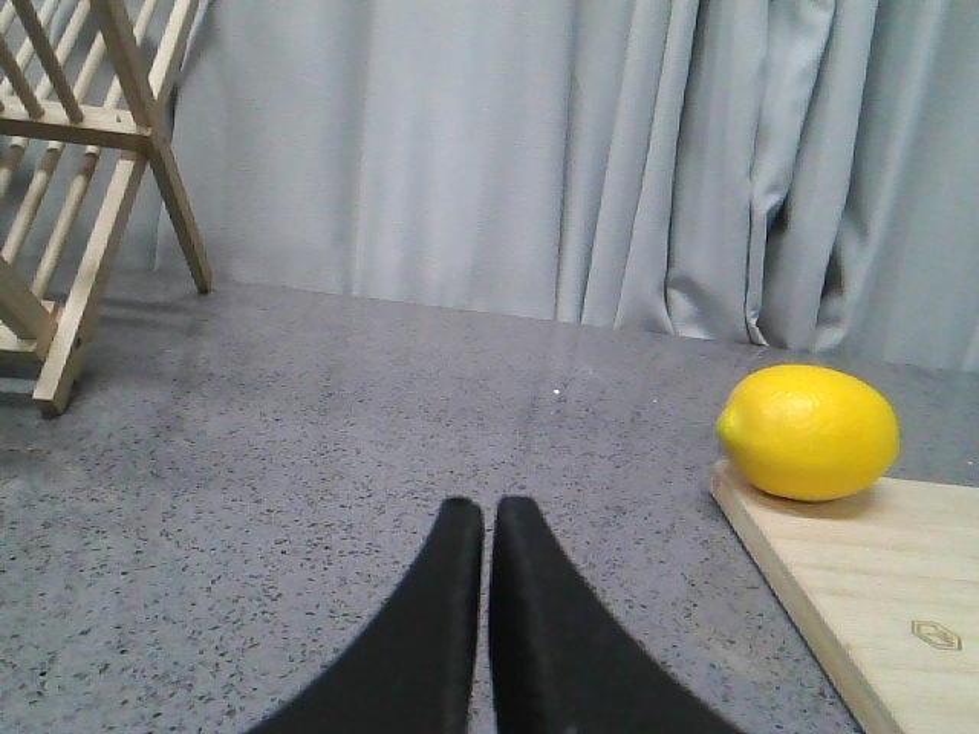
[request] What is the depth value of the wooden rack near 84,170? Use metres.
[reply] 0.484 metres.
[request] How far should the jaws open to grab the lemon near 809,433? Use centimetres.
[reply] 8.3 centimetres.
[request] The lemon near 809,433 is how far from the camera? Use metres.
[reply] 0.342 metres.
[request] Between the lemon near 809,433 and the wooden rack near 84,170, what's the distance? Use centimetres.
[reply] 45.1 centimetres.
